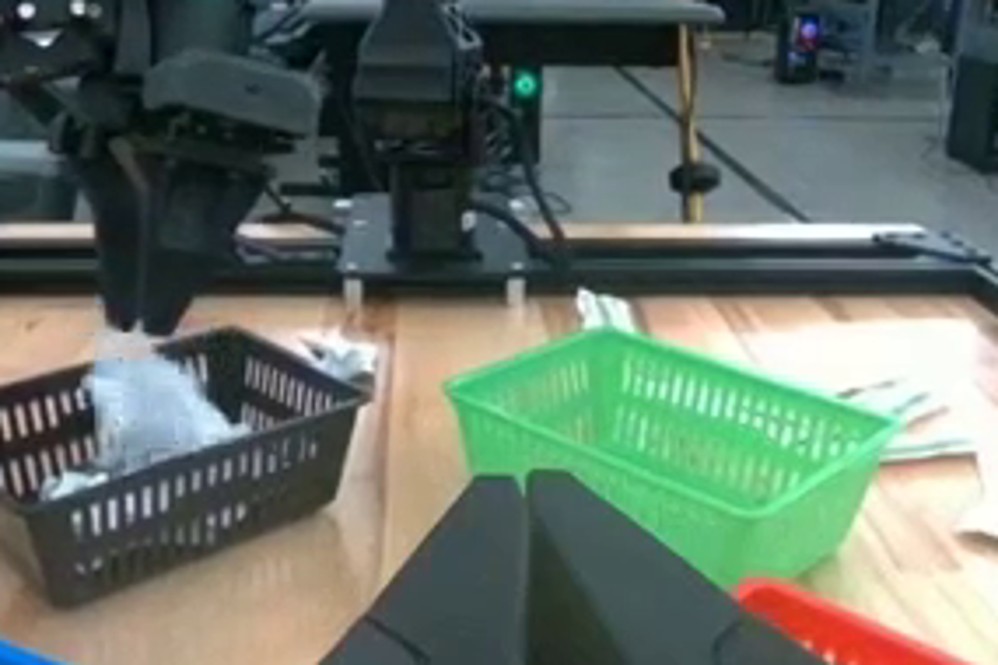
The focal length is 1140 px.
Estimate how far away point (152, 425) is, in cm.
47.5
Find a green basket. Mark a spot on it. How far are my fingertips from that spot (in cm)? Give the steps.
Where the fingertips would meet: pixel (538, 517), depth ≈ 10.9 cm
Green basket: pixel (730, 456), depth ≈ 50.5 cm
Forward = object depth - fingertip depth = 50.5 - 10.9 = 39.6 cm
Right of the fingertips ≈ 12.3 cm
Down from the fingertips ≈ 4.1 cm
Distance = √(forward² + right² + down²) = √(39.6² + 12.3² + 4.1²) = 41.7 cm
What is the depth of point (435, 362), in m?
0.657
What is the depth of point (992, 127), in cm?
377.6
